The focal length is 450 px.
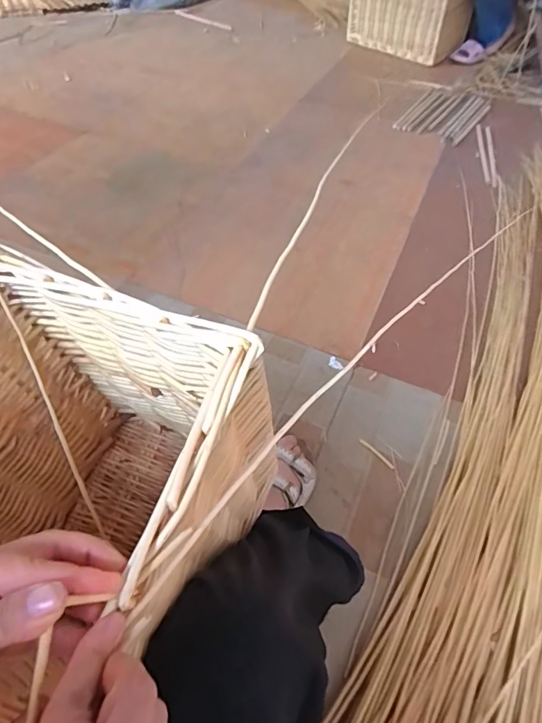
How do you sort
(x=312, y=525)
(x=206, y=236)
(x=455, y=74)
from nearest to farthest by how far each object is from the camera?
1. (x=312, y=525)
2. (x=206, y=236)
3. (x=455, y=74)

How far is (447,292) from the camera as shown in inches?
41.42

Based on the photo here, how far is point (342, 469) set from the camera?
79.8 centimetres

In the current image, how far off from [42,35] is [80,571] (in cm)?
254.4

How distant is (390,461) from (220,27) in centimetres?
216.5

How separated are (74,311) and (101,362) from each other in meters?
0.093

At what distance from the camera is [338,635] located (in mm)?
651

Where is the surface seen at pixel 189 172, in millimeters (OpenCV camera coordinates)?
(-249, -577, 1360)

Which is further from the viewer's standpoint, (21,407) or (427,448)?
(427,448)

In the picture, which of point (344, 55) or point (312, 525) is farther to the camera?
point (344, 55)

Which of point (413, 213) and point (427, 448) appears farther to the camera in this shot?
point (413, 213)

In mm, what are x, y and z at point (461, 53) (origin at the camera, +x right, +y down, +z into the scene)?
(781, -1261, 1826)

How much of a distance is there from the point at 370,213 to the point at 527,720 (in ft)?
3.656

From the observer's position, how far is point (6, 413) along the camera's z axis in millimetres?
404

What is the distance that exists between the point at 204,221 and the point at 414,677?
3.659 feet

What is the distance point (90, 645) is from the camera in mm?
211

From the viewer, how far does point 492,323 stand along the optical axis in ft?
3.213

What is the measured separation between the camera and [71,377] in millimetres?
474

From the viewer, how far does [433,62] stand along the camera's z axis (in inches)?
72.41

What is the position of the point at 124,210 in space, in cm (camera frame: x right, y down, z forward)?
(-42.6, -43.6, 129.3)

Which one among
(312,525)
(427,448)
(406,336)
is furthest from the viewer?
(406,336)

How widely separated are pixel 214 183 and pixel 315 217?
0.360 metres

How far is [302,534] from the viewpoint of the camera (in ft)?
1.592
